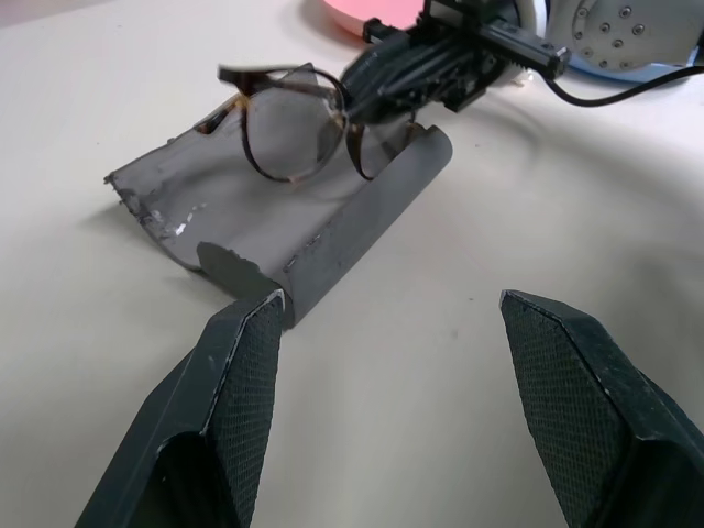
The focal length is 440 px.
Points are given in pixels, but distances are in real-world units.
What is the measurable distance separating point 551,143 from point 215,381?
0.319 m

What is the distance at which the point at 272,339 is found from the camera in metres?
0.094

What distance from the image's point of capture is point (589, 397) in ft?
0.219

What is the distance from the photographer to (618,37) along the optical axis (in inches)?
9.43

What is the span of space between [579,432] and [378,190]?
0.553ft

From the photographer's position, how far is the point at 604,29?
9.52 inches

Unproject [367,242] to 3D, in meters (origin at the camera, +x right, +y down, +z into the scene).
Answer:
(0.009, -0.012, 0.230)

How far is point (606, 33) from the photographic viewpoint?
0.790 ft

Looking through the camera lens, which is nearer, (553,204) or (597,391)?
(597,391)

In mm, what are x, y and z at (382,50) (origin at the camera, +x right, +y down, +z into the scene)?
(14, -102, 204)

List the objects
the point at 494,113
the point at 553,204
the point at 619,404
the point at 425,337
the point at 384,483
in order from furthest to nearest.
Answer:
1. the point at 494,113
2. the point at 553,204
3. the point at 425,337
4. the point at 384,483
5. the point at 619,404

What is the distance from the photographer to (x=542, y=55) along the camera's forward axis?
0.629 feet

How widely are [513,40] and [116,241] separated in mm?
221

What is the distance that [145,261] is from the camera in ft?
0.728

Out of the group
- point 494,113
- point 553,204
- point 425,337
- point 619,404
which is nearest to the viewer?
point 619,404

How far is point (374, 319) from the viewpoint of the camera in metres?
0.207

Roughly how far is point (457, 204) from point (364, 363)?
4.91 inches

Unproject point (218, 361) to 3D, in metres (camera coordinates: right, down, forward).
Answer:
(-0.021, 0.015, 0.068)

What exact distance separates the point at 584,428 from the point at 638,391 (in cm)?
1.0

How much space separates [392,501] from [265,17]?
46.1cm

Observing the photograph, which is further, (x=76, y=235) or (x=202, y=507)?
(x=76, y=235)

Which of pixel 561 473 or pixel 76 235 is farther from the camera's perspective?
pixel 76 235

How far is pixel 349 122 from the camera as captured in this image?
198 millimetres
